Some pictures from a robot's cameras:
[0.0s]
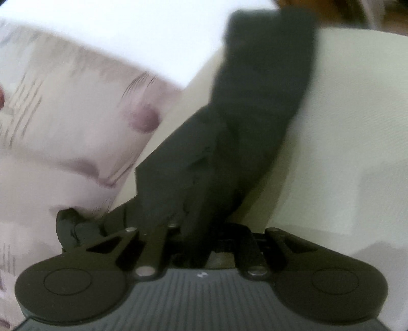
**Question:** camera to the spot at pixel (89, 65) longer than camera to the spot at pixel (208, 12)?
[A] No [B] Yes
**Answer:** [A] No

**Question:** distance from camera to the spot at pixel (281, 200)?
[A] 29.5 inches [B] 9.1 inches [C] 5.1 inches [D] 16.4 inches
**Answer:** [C] 5.1 inches

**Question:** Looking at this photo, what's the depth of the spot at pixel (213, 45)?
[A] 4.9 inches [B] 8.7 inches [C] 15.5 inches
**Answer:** [C] 15.5 inches

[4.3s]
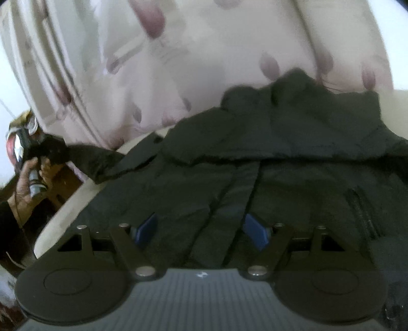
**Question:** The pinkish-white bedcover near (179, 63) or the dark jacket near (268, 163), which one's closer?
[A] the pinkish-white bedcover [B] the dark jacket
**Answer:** [B] the dark jacket

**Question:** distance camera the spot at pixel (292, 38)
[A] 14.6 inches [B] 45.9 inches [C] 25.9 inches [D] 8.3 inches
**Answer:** [A] 14.6 inches

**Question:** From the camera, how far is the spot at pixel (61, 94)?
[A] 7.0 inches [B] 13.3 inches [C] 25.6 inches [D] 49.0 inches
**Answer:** [C] 25.6 inches

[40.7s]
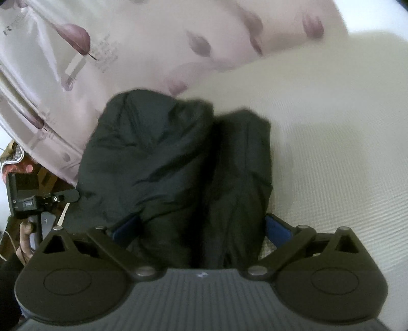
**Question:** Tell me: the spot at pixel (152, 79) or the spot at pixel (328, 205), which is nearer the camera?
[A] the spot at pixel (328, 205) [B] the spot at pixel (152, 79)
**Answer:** [A] the spot at pixel (328, 205)

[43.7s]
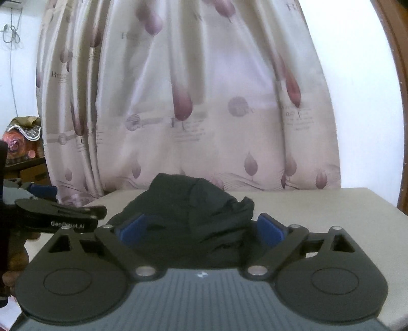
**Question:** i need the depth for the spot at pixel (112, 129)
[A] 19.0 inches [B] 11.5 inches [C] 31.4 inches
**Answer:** [C] 31.4 inches

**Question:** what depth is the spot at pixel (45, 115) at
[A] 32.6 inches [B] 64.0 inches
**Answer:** [A] 32.6 inches

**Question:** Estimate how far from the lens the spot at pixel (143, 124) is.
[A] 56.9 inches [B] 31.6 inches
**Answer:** [B] 31.6 inches

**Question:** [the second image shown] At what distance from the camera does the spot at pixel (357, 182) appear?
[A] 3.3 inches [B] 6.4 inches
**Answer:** [B] 6.4 inches

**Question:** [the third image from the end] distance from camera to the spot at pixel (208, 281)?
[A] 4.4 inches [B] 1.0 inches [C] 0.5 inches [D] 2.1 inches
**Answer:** [D] 2.1 inches

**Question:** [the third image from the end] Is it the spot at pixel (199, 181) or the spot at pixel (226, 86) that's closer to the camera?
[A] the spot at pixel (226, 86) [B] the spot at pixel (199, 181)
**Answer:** [B] the spot at pixel (199, 181)

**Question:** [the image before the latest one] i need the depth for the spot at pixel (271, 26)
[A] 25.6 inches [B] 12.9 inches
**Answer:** [B] 12.9 inches

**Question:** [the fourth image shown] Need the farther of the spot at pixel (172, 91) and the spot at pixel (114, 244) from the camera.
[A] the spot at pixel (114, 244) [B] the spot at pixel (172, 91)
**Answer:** [B] the spot at pixel (172, 91)

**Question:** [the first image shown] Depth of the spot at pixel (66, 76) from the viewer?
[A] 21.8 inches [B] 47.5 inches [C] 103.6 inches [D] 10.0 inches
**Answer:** [D] 10.0 inches

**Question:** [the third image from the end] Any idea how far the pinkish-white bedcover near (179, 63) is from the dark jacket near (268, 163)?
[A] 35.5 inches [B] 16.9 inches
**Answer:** [B] 16.9 inches

